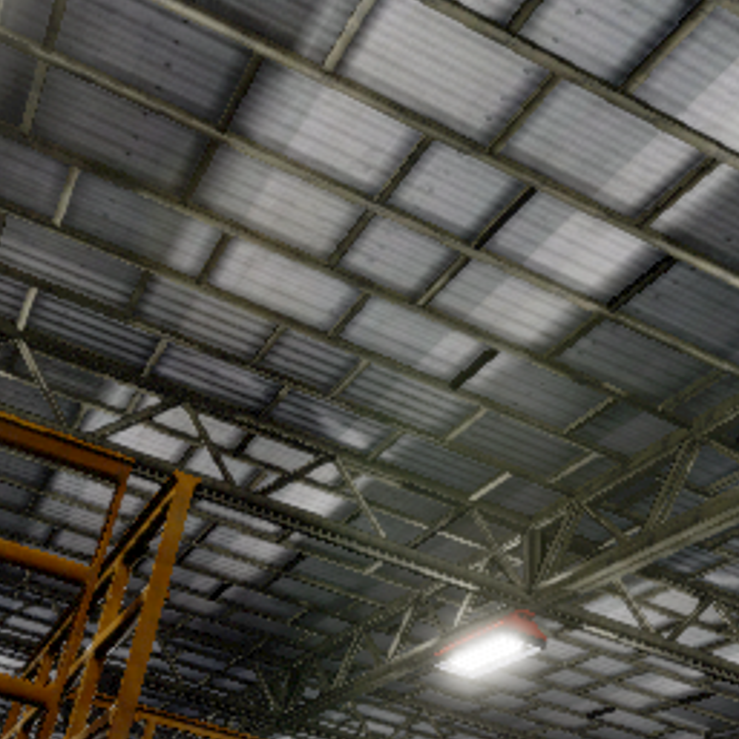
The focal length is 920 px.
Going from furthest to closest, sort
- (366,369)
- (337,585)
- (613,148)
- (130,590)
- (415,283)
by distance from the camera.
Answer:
(130,590) → (337,585) → (366,369) → (415,283) → (613,148)

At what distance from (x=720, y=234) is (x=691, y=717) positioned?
12441 mm

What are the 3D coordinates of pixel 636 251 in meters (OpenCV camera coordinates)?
(2.23, -1.01, 7.85)

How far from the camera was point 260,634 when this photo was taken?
16512 mm

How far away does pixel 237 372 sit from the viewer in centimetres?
1001

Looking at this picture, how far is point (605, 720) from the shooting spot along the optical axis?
59.0 feet

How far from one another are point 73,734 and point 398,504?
7.84 meters

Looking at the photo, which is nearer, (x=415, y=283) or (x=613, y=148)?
(x=613, y=148)

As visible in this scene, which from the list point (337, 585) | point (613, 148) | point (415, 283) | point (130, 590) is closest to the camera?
point (613, 148)

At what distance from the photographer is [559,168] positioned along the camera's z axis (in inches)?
284

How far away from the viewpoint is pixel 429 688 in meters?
17.6

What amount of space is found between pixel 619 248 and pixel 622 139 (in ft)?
3.87

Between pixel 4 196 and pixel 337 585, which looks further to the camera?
pixel 337 585

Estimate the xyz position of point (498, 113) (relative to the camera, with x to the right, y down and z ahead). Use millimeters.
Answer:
(949, -1917, 6839)

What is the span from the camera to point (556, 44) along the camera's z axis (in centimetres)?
632

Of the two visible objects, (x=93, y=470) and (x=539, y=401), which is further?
(x=539, y=401)

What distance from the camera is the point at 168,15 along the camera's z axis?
254 inches

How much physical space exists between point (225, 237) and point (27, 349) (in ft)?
9.67

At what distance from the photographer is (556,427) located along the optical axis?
1013 centimetres

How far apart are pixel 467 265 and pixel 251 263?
1994mm

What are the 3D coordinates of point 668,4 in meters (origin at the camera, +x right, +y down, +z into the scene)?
(1.93, -2.38, 6.00)

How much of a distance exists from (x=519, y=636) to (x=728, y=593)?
11.7 feet

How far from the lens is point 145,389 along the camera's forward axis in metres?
10.2
